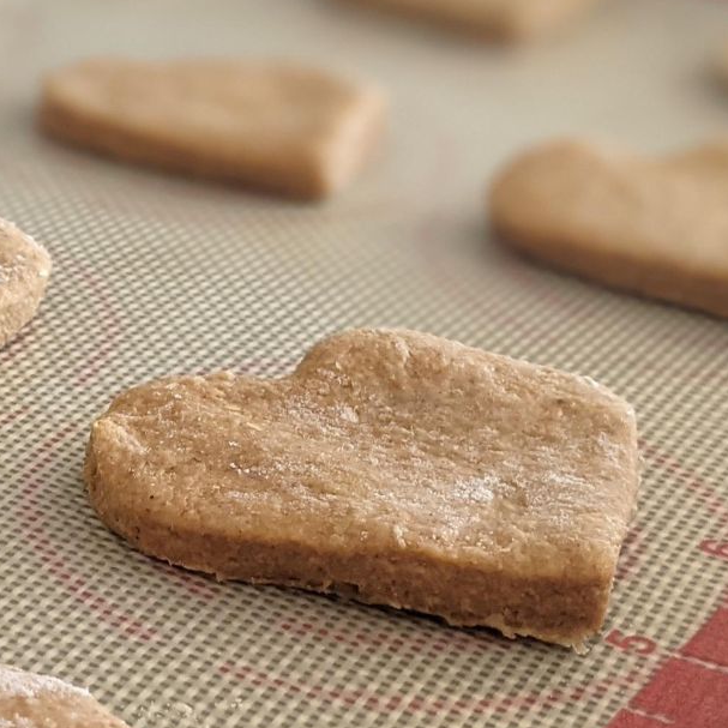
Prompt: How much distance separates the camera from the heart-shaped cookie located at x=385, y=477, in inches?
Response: 13.4 inches

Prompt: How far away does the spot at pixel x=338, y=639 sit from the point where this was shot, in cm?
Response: 33.3 centimetres

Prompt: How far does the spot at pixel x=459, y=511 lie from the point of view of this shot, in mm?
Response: 335 millimetres

